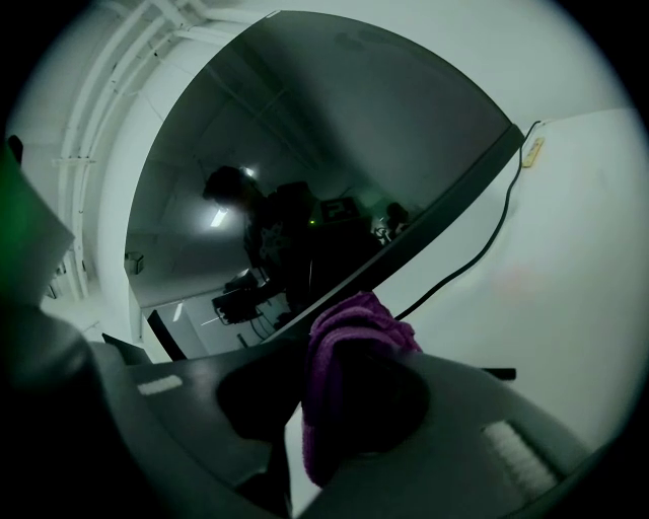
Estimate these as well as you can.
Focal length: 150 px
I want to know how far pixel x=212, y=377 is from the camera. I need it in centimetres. 4.8cm
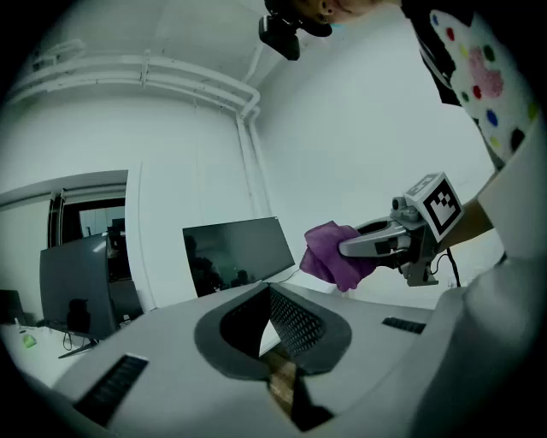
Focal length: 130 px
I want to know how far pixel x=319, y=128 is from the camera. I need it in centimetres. 109.4cm
